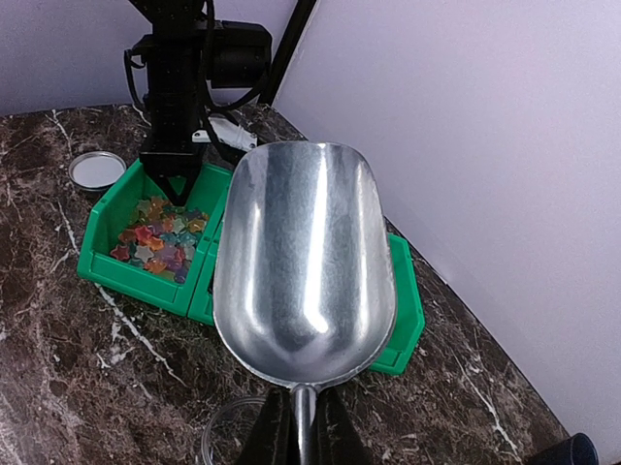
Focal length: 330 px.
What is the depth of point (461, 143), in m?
0.516
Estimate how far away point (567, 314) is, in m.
0.419
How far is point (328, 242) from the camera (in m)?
0.110
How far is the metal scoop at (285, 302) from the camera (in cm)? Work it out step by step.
Real size ~ 5.7 cm
Edge pixels: (212, 302), (396, 302)
Size in pixels = 396 - 212 = 184 px
Distance = focal length * real size / size in pixels = 330 * 5.7 / 184 = 10.2 cm
